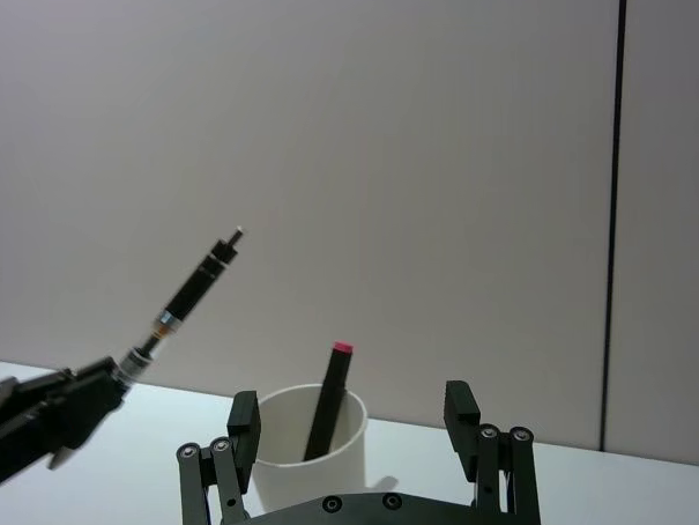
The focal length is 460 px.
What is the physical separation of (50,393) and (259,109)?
0.966 ft

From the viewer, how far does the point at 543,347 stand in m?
0.396

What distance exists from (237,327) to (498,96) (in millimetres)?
357

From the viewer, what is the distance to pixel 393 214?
1.329 ft

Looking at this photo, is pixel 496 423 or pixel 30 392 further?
pixel 496 423

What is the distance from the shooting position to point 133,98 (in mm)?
464

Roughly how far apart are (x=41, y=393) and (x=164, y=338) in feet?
0.215

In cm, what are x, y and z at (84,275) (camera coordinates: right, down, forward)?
(-34.3, 1.7, 58.0)

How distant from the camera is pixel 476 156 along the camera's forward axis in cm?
36.3

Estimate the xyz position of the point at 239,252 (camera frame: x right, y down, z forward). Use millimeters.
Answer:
(-116, -10, 480)

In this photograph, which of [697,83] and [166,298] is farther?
[166,298]

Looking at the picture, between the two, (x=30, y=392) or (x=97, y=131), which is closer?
(x=30, y=392)

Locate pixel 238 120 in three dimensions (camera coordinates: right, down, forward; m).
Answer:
(-0.105, -0.134, 0.429)

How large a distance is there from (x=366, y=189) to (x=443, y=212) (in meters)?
0.070

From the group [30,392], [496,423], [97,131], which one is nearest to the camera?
[30,392]

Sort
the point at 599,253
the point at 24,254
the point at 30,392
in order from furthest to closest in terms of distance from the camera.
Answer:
the point at 24,254 > the point at 599,253 > the point at 30,392

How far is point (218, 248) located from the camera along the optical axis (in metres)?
0.221

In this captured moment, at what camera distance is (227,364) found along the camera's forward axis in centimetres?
54.2

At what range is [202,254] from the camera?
50.0 cm

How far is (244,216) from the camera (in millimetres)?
463

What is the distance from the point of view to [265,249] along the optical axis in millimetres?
468

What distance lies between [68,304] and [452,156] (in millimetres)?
548

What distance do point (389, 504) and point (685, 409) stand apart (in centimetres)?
38.2
